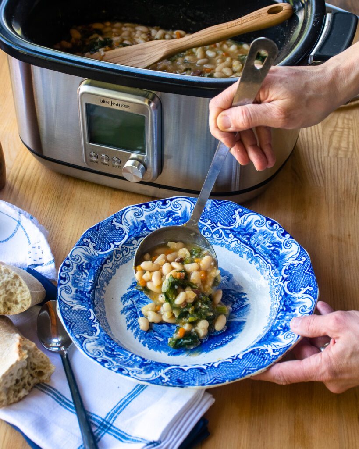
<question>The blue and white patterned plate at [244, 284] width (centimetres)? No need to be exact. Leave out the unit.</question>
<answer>27</answer>
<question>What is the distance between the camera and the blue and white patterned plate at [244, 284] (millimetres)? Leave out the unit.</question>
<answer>838</answer>
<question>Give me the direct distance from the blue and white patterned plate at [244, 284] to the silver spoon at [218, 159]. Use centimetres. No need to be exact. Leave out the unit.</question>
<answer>14</answer>
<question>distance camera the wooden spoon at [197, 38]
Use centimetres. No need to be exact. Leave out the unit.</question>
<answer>89</answer>
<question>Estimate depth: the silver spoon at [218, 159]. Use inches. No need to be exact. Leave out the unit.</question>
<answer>32</answer>
